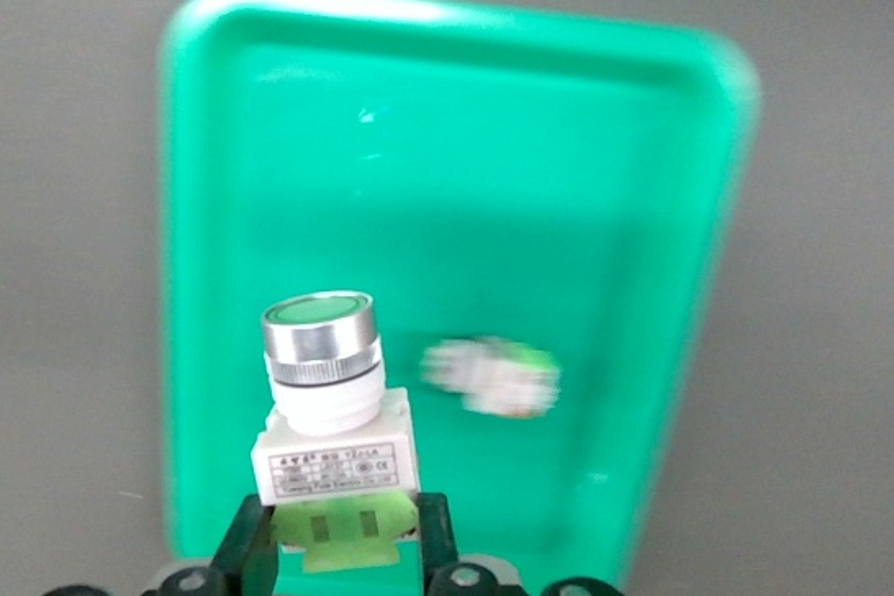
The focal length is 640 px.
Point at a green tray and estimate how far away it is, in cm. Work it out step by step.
Position in the image: (510, 172)
Opposite edges: (165, 261), (698, 321)
Size in pixels = sqrt((698 - 165)^2 + (321 - 261)^2) = 536 px
Actual size: about 27.0 cm
Depth = focal length * actual size / size in pixels = 640 * 27.0 / 536 = 32.2 cm
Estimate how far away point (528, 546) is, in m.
0.403
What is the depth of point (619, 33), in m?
0.282
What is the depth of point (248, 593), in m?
0.129
